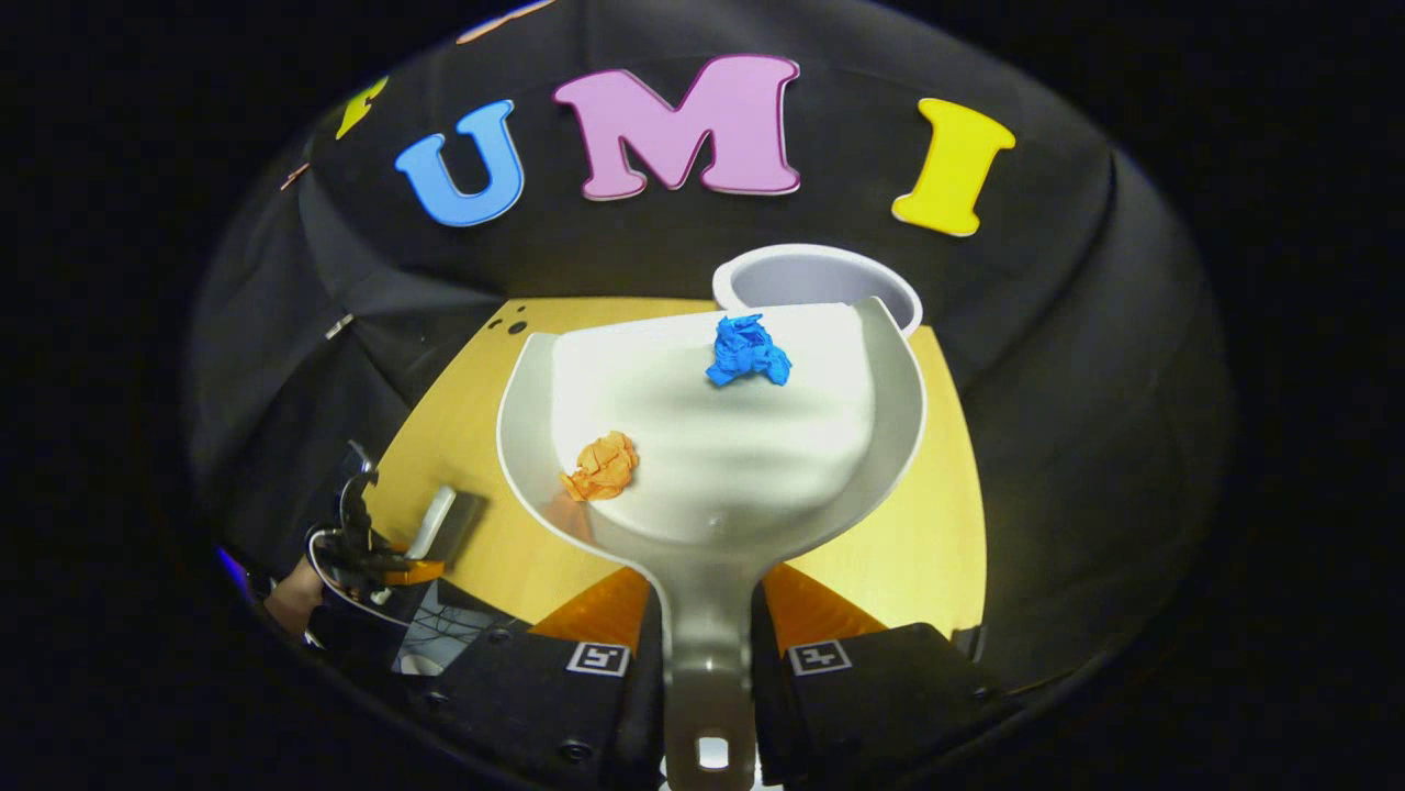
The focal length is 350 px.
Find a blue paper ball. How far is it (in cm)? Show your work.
Pixel: (748, 351)
Opposite edges: (713, 351), (781, 350)
Span in pixels = √((781 - 713)² + (351 - 350)²) = 68 px
Real span ≈ 3.5 cm
Depth = focal length · real span / span in pixels = 350 · 3.5 / 68 = 18.0 cm
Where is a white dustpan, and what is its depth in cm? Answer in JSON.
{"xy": [715, 463], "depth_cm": 16.6}
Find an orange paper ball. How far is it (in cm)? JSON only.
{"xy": [603, 467], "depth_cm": 16.7}
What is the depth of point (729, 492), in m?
0.158
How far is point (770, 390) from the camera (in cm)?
17.4
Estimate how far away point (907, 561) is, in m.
0.310
